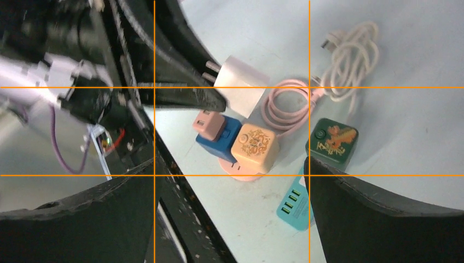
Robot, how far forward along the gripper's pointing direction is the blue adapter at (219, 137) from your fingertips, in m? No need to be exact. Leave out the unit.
0.15
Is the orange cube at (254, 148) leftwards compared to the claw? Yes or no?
no
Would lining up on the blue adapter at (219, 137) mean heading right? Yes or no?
no
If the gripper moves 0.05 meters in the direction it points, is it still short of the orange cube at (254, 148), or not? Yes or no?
yes
